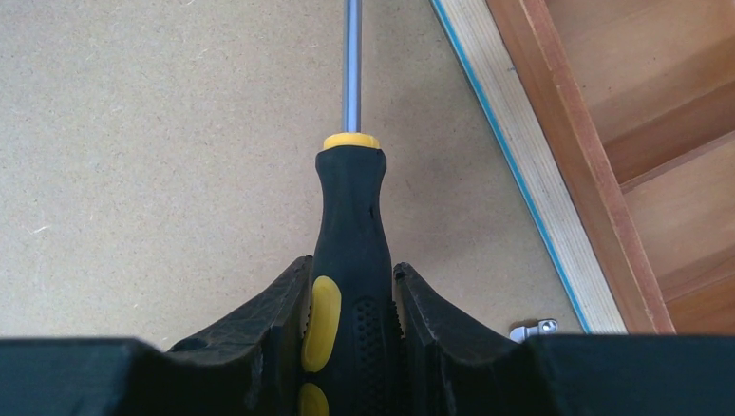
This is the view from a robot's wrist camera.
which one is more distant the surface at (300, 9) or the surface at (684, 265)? surface at (684, 265)
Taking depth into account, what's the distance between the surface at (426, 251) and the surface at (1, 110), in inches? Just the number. 8
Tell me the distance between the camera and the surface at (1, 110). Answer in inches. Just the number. 7
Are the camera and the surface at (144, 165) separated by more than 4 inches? yes
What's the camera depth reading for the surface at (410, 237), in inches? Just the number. 7
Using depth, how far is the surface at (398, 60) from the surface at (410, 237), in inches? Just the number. 3
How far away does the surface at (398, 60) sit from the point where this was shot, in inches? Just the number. 6
